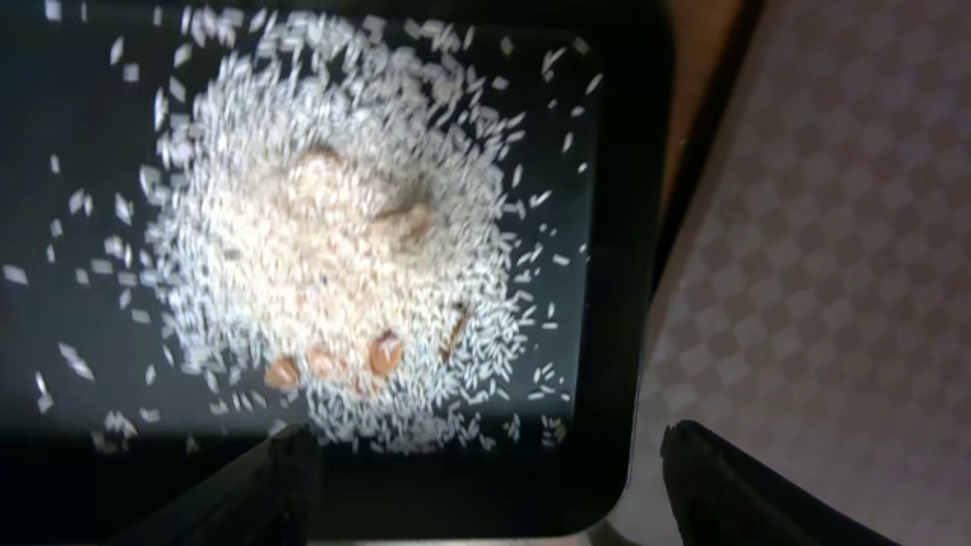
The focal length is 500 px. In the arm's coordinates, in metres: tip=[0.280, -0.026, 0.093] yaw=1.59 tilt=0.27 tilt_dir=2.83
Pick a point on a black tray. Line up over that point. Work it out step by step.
Black tray: pixel (524, 492)
Spot straight below the gripper: (464, 311)
Offset right in the image ≈ 0.023 m
Offset up in the image ≈ -0.069 m
Image right, in the arm's axes = (cos(yaw), sin(yaw)) = (cos(1.59), sin(1.59)) = (-0.019, 1.000)
Image up, in the arm's axes = (-sin(yaw), cos(yaw)) = (-1.000, -0.019)
Move = offset right × image right + offset up × image up = 0.023 × (-0.019, 1.000) + (-0.069) × (-1.000, -0.019) = (0.069, 0.024) m
Goal = tip + move = (0.280, -0.026) + (0.069, 0.024) = (0.349, -0.002) m
Distance to move = √(0.069² + 0.024²) = 0.073 m
Lined up before the move (within 0.02 m)? 0.073 ≥ 0.02, so no
